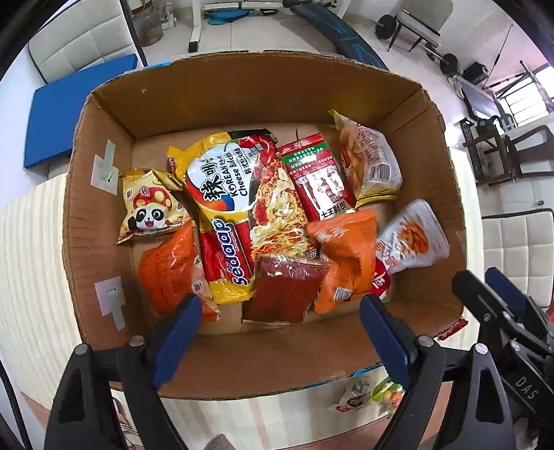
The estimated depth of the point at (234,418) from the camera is 210 millimeters.
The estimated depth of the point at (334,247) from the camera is 204 millimeters.
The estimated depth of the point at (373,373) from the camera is 245 millimeters.
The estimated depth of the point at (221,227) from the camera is 191 millimeters.
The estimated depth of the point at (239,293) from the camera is 202 millimeters.
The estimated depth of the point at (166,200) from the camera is 182 millimeters.
